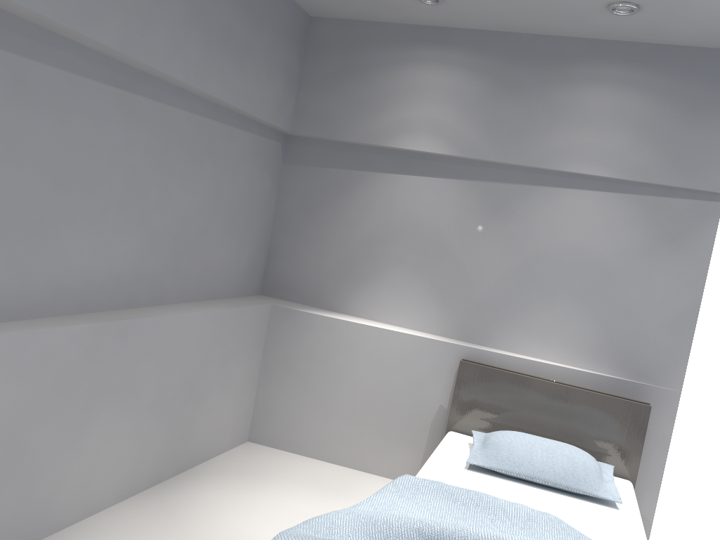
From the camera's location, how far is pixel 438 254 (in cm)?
386

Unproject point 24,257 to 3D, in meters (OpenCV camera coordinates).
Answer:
(-1.28, -0.05, 2.38)

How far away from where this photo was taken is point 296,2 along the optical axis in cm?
378

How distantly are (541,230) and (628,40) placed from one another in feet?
3.72

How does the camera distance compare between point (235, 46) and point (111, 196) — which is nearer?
point (111, 196)

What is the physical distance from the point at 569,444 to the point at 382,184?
1.89 metres

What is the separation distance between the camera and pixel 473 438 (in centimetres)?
329

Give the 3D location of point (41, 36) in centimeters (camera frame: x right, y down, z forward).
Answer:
(-116, -85, 227)

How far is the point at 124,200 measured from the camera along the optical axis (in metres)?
2.84

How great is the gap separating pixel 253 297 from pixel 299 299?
307 mm

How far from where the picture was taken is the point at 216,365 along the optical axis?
350cm

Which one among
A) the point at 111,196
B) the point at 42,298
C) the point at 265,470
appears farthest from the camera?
the point at 265,470

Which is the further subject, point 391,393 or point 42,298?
point 391,393

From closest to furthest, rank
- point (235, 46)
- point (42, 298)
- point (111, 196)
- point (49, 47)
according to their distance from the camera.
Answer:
point (49, 47) < point (42, 298) < point (111, 196) < point (235, 46)

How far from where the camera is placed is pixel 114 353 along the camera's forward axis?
8.98ft

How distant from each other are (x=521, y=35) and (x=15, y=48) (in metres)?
2.65

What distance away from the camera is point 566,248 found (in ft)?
11.9

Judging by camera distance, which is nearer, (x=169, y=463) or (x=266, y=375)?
(x=169, y=463)

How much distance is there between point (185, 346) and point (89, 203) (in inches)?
35.9

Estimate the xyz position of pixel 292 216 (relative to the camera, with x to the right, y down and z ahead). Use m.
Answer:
(-0.45, -0.36, 4.18)

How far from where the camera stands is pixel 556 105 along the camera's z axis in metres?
3.57

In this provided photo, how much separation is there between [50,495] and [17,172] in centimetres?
131

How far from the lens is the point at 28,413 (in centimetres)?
237
